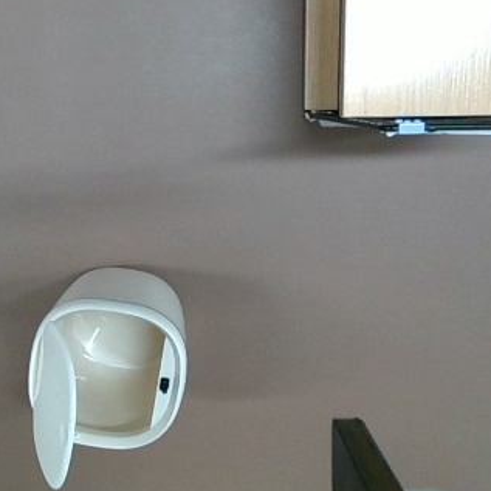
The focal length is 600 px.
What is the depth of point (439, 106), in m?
0.453
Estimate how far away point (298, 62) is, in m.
0.592
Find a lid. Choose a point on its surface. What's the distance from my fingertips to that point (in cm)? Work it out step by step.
Where the fingertips would meet: at (161, 415), depth ≈ 15.5 cm
Lid: at (56, 403), depth ≈ 49.4 cm
Forward = object depth − fingertip depth = 49.4 − 15.5 = 33.9 cm
Right of the fingertips ≈ -10.8 cm
Down from the fingertips ≈ 10.7 cm
Straight-line distance = √(forward² + right² + down²) = √(33.9² + (-10.8)² + 10.7²) = 37.2 cm
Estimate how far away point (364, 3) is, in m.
0.443
